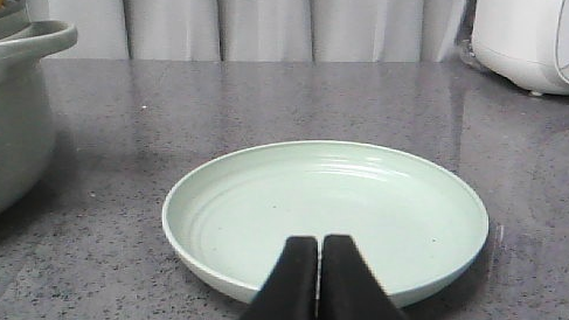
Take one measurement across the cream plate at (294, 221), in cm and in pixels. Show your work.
Physical size ≈ 19.1 cm
Opposite edges: (162, 218), (487, 226)
Size in pixels = √((487 − 162)² + (226 − 218)²) = 325 px
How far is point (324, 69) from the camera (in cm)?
78.3
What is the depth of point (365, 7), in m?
0.814
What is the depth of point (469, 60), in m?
0.803
